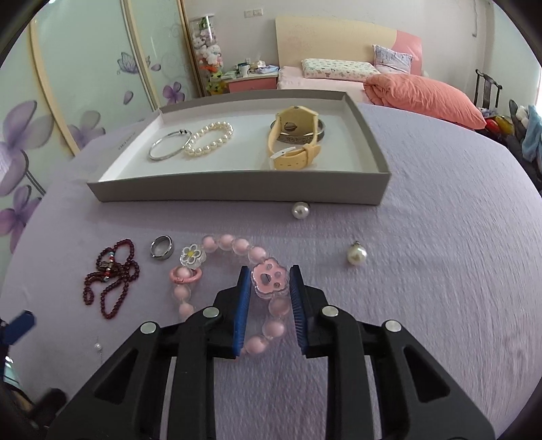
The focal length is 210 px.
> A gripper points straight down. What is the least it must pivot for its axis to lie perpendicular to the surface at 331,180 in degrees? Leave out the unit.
89
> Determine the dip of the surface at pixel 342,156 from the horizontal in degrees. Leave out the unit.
0
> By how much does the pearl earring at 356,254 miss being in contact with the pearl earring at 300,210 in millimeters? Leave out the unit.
41
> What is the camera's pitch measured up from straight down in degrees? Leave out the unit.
38
